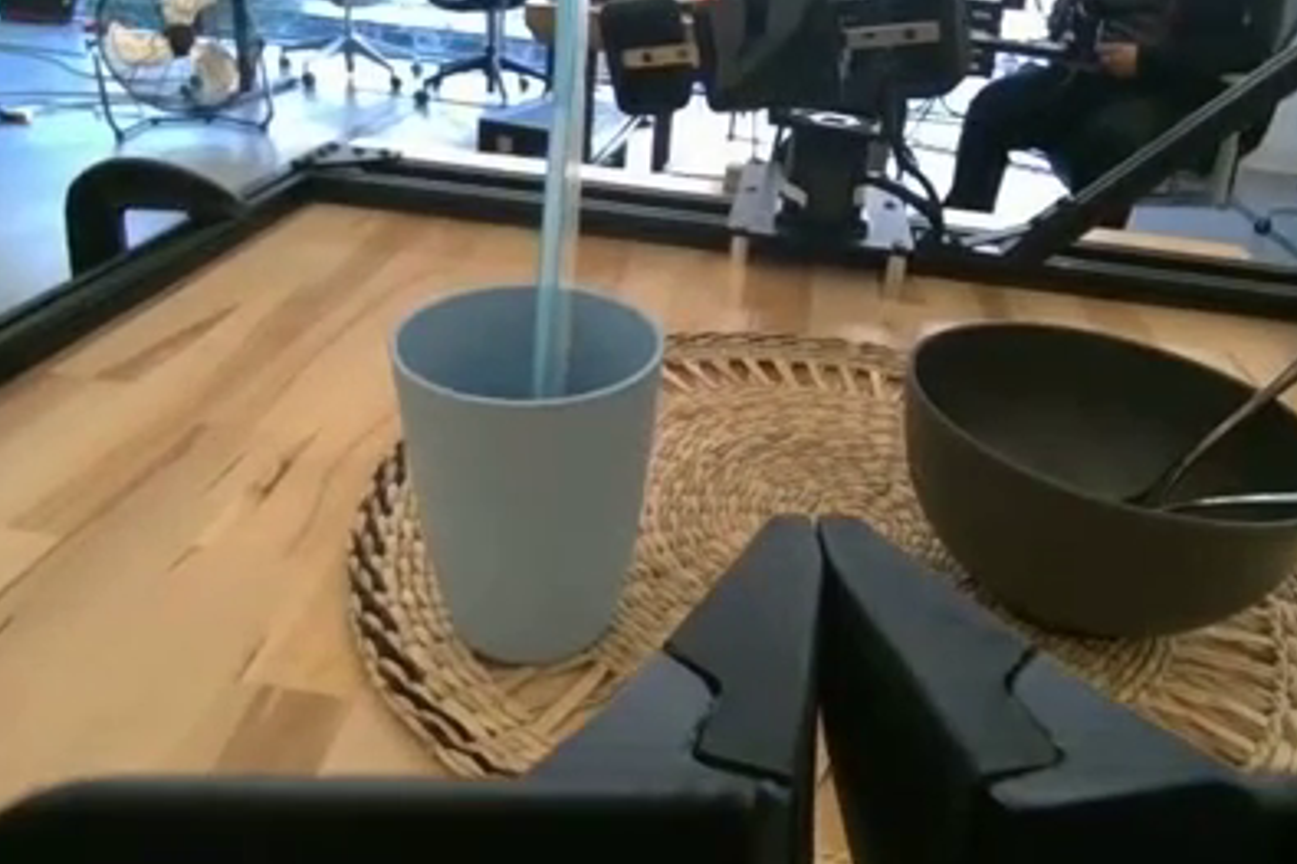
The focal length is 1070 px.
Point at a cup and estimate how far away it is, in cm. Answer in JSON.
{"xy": [530, 468], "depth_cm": 29.0}
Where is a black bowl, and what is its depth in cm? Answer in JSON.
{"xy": [1055, 412], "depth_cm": 43.5}
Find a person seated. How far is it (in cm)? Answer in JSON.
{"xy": [1085, 113], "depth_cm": 246.8}
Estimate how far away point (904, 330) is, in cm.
64.4
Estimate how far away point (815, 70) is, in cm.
53.0
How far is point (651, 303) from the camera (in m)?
0.64
